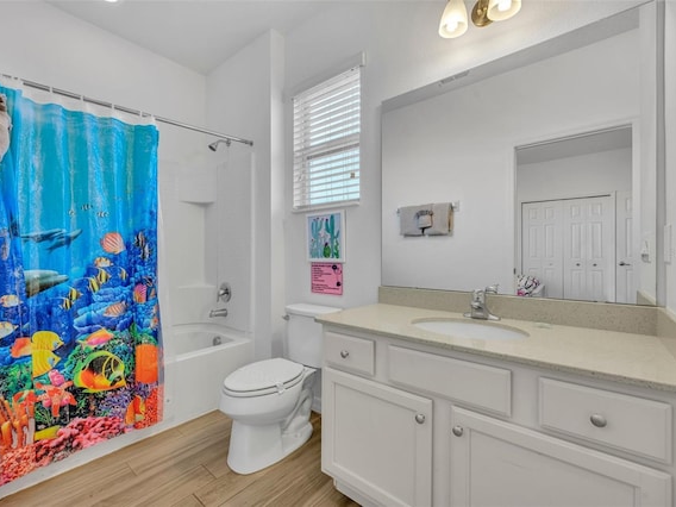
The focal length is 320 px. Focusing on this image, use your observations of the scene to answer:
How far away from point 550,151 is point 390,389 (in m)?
1.17

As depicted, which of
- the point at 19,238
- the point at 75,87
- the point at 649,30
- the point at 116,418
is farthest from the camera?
the point at 75,87

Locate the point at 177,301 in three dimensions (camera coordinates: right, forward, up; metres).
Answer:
(-1.37, 2.66, -0.41)

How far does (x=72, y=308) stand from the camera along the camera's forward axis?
1579mm

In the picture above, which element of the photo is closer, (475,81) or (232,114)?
(475,81)

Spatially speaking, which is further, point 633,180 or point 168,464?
point 168,464

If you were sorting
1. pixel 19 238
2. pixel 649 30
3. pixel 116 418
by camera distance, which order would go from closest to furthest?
1. pixel 649 30
2. pixel 19 238
3. pixel 116 418

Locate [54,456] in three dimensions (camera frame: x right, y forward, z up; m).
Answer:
(-1.39, 1.51, -0.99)

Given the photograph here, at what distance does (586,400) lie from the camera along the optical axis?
83cm

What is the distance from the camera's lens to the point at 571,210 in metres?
1.28

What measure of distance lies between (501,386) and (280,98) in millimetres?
2266

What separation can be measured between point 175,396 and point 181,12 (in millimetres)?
2507

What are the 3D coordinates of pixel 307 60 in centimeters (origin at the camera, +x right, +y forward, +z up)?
(-21, 220, 134)

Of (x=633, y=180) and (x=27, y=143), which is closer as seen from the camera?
(x=633, y=180)

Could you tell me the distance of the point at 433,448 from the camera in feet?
3.64

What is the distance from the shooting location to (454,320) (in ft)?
4.77

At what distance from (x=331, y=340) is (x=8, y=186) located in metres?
1.62

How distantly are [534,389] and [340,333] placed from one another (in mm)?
712

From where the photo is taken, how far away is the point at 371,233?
6.15 ft

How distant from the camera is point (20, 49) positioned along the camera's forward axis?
1.89 m

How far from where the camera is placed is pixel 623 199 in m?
1.19

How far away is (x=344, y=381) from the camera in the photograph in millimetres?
1354

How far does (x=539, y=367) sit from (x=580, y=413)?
0.13 meters
